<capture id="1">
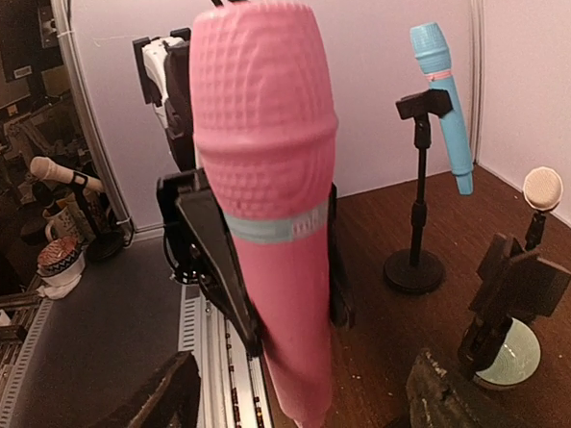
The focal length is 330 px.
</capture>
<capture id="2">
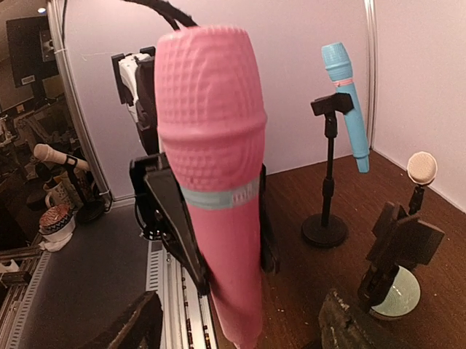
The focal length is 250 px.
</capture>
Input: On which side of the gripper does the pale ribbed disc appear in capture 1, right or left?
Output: right
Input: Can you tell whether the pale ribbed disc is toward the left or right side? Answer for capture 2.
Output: right
